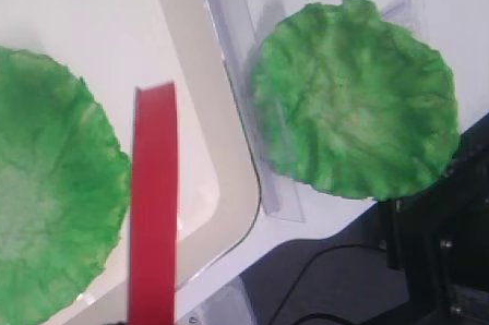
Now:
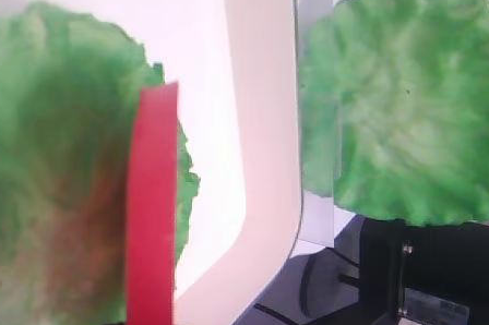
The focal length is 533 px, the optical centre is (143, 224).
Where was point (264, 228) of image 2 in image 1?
[233, 205]
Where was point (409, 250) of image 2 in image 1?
[448, 244]
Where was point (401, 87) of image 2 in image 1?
[335, 83]
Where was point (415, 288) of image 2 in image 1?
[463, 284]
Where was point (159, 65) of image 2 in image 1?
[82, 78]
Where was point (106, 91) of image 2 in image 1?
[43, 92]
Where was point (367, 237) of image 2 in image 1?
[405, 234]
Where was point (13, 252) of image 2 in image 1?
out of view
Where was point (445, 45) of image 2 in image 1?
[356, 44]
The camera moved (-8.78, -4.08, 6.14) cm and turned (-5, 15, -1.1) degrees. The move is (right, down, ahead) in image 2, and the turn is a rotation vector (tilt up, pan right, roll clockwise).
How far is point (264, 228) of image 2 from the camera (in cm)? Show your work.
Same point in image 1: (233, 205)
Lens distortion: small
Corrected for the turn = (233, 205) rotated by (5, -15, 1.1) degrees = (93, 159)
Disparity in x = 93 - 264 = -171 px
Pixels from centre = 93 - 143 = -50 px
Depth = (focal length · move right - pixels from centre · move ahead) / disparity = (533 · (-8.78) - (-50) · 6.14) / (-171) = (-4679.74 - (-307)) / (-171) = -4372.74 / (-171) = 25.6 cm
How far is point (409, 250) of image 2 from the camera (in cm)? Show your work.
Same point in image 1: (448, 244)
Lens distortion: small
Corrected for the turn = (448, 244) rotated by (5, -15, 1.1) degrees = (284, 202)
Disparity in x = 284 - 409 = -125 px
Pixels from centre = 284 - 143 = 141 px
Depth = (focal length · move right - pixels from centre · move ahead) / disparity = (533 · (-8.78) - 141 · 6.14) / (-125) = (-4679.74 - 865.74) / (-125) = -5545.48 / (-125) = 44.4 cm
